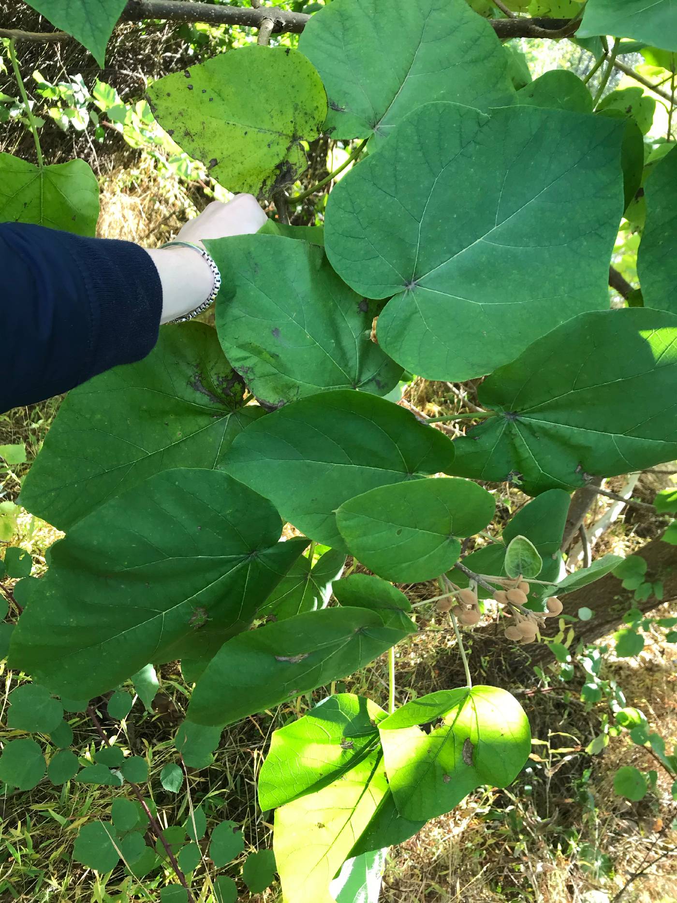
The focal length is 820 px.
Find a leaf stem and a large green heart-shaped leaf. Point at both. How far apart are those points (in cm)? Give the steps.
Leaf stem: at (25, 101), depth ≈ 71.0 cm
Large green heart-shaped leaf: at (479, 230), depth ≈ 66.3 cm
Difference across the image ≈ 40.3 cm
Depth difference = 71.0 − 66.3 = 4.7 cm
Straight-line distance = √(difference across the image² + depth difference²) = √(40.3² + 4.7²) = 40.6 cm
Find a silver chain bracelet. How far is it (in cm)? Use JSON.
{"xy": [214, 273], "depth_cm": 73.8}
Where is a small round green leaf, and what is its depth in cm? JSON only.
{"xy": [413, 525], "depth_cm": 62.0}
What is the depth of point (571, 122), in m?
0.633
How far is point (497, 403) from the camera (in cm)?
69.0
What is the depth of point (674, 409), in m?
0.636
